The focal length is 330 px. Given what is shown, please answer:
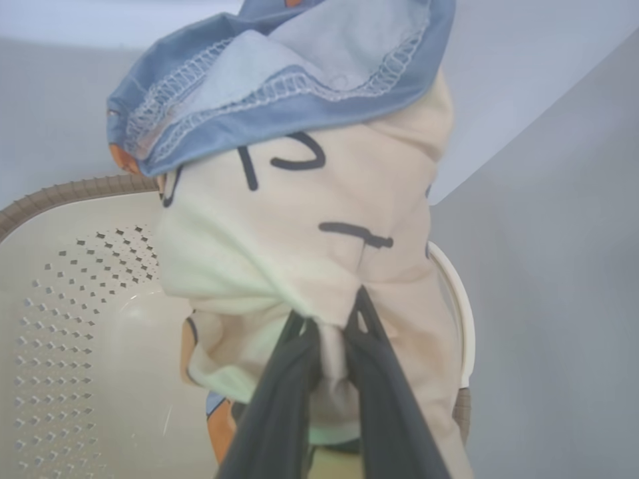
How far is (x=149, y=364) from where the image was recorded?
0.298 m

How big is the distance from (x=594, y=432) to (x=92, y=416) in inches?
20.36

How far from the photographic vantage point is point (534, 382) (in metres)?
0.374

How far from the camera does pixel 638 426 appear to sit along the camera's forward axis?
1.220 ft

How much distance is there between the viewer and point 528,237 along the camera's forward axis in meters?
0.462

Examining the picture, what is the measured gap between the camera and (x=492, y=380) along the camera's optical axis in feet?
1.199

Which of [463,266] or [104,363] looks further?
[463,266]

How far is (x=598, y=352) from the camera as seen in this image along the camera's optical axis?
406mm

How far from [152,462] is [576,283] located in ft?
1.801

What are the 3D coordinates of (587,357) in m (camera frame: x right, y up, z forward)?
(0.352, -0.156, 0.400)

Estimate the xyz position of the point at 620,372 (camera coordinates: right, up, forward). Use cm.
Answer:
(40.1, -17.9, 39.9)

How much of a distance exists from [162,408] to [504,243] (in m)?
0.453

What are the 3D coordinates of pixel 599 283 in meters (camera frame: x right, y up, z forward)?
(0.418, -0.067, 0.453)

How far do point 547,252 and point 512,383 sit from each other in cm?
20.6

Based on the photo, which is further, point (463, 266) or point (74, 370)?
point (463, 266)

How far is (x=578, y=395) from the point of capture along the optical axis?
14.82 inches

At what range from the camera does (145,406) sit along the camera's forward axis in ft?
0.941

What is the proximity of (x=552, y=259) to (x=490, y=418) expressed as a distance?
25.2 cm

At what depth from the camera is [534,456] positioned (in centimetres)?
33.9

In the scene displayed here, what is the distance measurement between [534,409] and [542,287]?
6.33 inches
